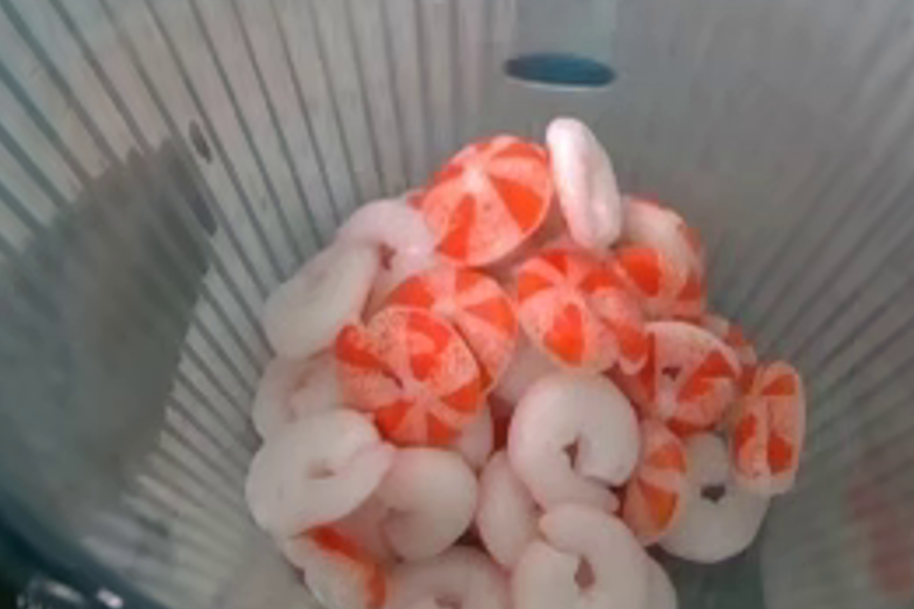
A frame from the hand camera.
Quick check: width of the solid?
A. 3.1cm
B. 1.4cm
C. 6.8cm
B. 1.4cm
how far away is the solid from the camera in this shot
A. 12.1cm
B. 18.9cm
C. 29.4cm
D. 45.7cm
A. 12.1cm
